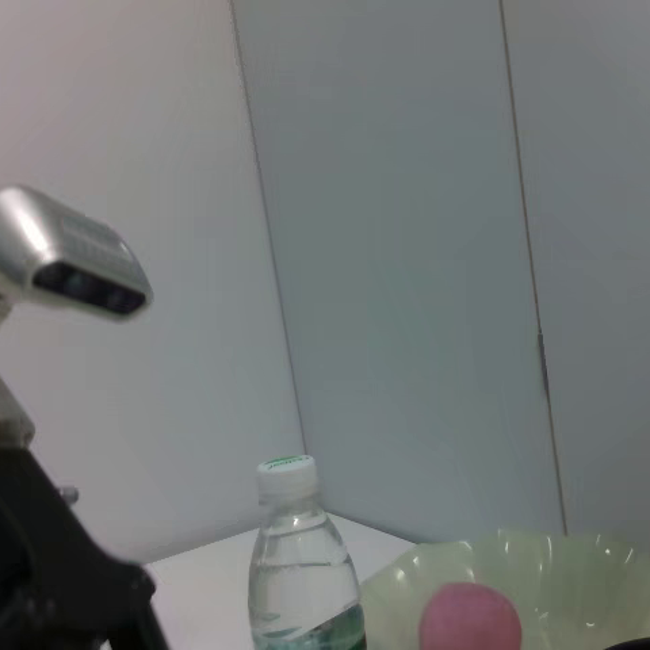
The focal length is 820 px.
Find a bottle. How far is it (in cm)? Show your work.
Location: (297, 570)
Edge pixels: (253, 552), (347, 552)
Apparent size = 347 - 253 = 94 px
Physical size ~ 4.9 cm
Distance = focal length * physical size / apparent size = 820 * 4.9 / 94 = 42.7 cm
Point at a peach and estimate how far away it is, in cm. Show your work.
Location: (471, 622)
Edge pixels: (423, 616), (517, 616)
Apparent size = 517 - 423 = 94 px
Physical size ~ 6.0 cm
Distance = focal length * physical size / apparent size = 820 * 6.0 / 94 = 52.3 cm
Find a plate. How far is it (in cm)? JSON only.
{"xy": [611, 584], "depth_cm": 57.4}
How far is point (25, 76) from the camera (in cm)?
81.2
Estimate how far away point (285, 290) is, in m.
0.949
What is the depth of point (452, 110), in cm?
67.0
